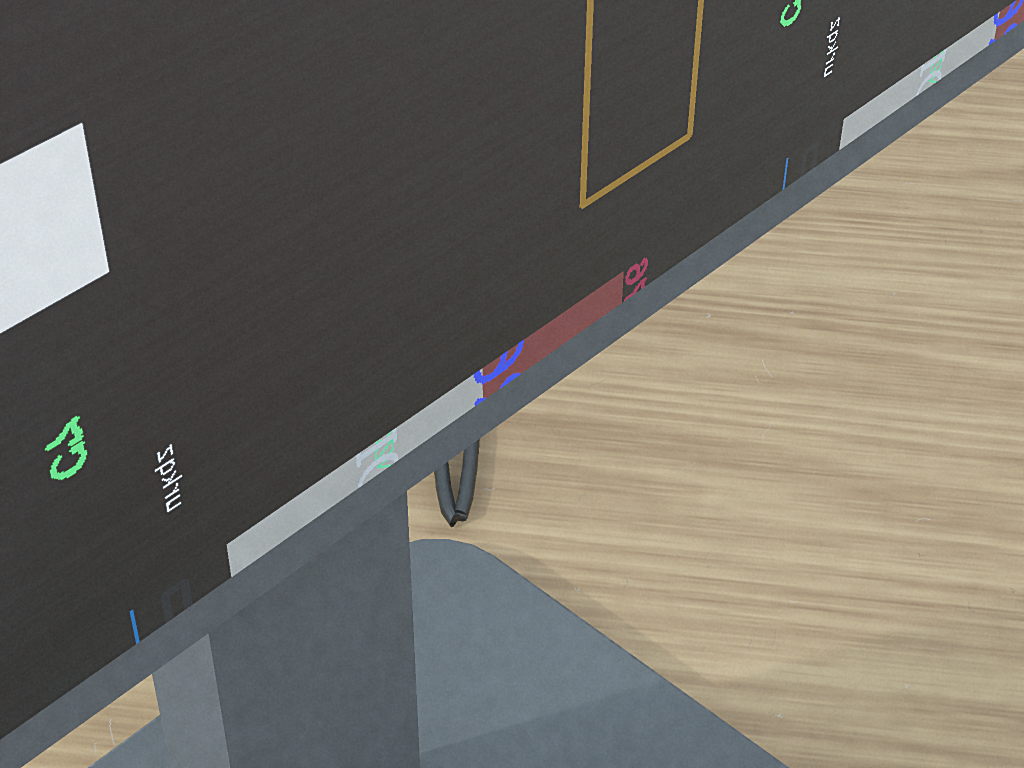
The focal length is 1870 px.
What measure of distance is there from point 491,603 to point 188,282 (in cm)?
25.8

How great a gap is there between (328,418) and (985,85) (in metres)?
0.487

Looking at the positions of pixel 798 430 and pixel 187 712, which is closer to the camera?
pixel 187 712

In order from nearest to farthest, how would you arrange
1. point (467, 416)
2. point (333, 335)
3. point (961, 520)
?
1. point (333, 335)
2. point (467, 416)
3. point (961, 520)

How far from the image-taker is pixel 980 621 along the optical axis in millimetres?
554

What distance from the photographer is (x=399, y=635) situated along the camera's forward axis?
1.415ft

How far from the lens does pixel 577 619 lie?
1.774ft

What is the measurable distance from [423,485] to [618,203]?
0.220 m

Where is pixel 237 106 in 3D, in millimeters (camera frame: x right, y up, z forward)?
(-43, 43, 293)

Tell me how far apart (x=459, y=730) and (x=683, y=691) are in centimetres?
6.8

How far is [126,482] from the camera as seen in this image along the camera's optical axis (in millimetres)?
317

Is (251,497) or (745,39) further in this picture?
(745,39)

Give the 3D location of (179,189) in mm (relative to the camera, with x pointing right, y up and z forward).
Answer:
(-52, 30, 293)

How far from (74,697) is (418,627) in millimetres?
209

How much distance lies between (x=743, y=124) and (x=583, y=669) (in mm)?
181

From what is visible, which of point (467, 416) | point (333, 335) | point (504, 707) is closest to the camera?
point (333, 335)

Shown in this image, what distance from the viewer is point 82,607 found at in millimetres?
325

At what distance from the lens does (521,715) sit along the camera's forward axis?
51.5 centimetres

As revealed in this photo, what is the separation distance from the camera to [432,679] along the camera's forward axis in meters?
0.524

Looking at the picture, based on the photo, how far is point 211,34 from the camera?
28.2 centimetres

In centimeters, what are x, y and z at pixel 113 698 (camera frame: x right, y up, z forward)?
(-7.3, -5.8, 34.5)

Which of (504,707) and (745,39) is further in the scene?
(504,707)

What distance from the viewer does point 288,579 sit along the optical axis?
386mm
